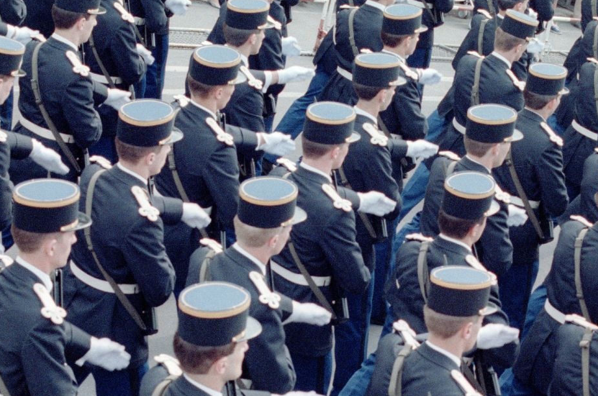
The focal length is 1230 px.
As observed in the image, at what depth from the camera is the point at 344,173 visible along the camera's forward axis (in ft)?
21.5

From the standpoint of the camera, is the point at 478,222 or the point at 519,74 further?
the point at 519,74

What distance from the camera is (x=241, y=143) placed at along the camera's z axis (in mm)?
6793

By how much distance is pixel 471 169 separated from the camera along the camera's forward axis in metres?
6.21

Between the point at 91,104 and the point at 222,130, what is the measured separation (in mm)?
922

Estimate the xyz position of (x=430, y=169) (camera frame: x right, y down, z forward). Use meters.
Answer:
(0.72, -0.15, 6.67)

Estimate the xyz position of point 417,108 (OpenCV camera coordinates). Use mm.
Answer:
(732, -553, 7563)

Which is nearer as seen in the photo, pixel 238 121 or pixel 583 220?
pixel 583 220

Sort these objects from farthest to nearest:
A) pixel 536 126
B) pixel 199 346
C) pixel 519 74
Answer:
pixel 519 74 > pixel 536 126 > pixel 199 346

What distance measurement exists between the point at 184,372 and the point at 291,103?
6.20 meters

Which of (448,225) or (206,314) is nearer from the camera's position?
(206,314)

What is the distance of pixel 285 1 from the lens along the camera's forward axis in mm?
9236

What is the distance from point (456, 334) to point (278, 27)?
158 inches

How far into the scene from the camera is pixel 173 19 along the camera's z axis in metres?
11.2

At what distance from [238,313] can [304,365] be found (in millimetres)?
1424

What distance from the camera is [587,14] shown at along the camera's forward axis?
9.63m

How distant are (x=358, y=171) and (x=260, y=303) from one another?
1.70 metres

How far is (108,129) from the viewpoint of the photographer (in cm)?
774

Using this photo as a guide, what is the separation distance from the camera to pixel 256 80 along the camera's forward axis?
24.0ft

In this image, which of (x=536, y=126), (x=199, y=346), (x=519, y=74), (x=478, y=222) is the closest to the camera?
(x=199, y=346)

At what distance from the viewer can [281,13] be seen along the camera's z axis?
8695mm

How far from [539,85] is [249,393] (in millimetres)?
3117

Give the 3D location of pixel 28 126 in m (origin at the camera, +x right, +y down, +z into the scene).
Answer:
(-1.52, -0.40, 6.94)
